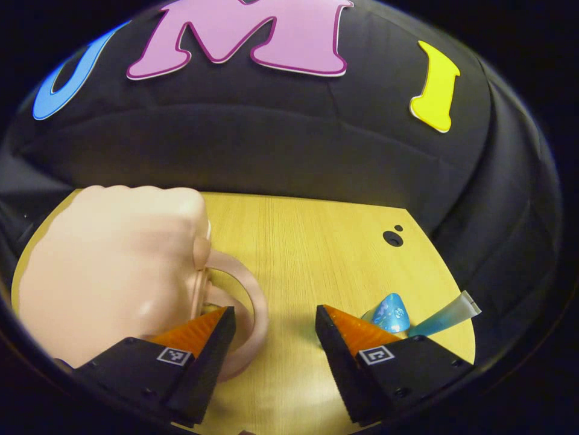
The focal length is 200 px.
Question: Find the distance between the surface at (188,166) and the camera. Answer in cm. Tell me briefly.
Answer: Relative to the camera, the surface at (188,166) sits at a depth of 35.1 centimetres.

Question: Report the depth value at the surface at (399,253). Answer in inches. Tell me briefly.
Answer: In this image, the depth of the surface at (399,253) is roughly 14.9 inches.

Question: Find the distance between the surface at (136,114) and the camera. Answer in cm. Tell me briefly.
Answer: The depth of the surface at (136,114) is 22.6 centimetres.

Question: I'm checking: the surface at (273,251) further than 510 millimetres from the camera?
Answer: No.

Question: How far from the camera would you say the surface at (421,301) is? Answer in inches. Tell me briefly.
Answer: Measured from the camera, the surface at (421,301) is 10.9 inches away.

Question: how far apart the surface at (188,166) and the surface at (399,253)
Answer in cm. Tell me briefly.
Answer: The straight-line distance between the surface at (188,166) and the surface at (399,253) is 50.5 centimetres.

